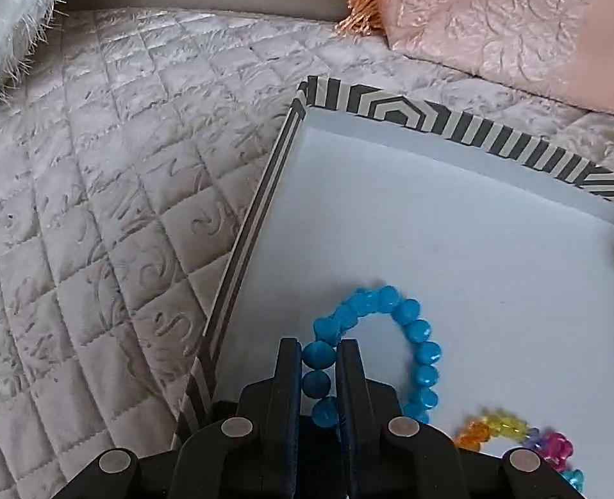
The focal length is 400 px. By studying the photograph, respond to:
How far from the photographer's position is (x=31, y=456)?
124 millimetres

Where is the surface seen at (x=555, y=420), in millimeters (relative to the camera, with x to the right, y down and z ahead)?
(108, 74, 135)

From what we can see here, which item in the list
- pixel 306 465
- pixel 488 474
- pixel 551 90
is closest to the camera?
pixel 488 474

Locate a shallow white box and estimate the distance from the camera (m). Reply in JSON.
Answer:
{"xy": [448, 223], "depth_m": 0.173}

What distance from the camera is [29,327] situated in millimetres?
149

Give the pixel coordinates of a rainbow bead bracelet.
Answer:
(520,428)

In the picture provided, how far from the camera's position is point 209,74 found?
22.4 centimetres

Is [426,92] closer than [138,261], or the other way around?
[138,261]

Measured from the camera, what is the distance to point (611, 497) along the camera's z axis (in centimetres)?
11.7

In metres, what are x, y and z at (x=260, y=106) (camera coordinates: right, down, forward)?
(-0.026, -0.079, 0.209)

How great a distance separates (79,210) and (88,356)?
0.075m

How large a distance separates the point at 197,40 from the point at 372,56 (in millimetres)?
124

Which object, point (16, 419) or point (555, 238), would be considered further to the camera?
point (555, 238)

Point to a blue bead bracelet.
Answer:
(414, 335)

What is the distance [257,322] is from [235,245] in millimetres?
38

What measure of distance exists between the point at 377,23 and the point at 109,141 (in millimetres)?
196

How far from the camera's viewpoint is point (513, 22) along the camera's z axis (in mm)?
206

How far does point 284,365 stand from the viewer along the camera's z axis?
102 millimetres

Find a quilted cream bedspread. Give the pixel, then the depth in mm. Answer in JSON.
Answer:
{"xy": [32, 256], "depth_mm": 164}

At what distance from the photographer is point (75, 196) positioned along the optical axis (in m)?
0.179

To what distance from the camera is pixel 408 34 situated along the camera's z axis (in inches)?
9.19
